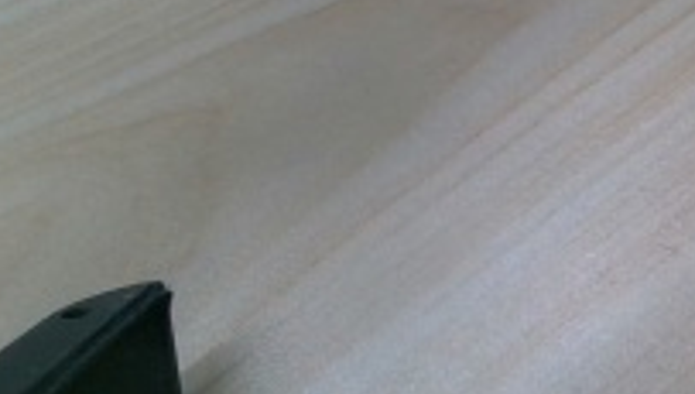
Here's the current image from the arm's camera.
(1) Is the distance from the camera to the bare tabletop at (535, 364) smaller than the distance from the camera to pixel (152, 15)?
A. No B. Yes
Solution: B.
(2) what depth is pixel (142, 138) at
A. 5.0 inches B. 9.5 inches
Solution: A.
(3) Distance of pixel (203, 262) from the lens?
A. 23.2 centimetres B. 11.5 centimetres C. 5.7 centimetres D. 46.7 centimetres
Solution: B.
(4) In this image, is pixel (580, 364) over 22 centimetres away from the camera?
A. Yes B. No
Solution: B.
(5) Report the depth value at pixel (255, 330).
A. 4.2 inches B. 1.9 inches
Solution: A.
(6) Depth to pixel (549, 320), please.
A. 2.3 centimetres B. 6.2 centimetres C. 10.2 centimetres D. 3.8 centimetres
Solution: C.
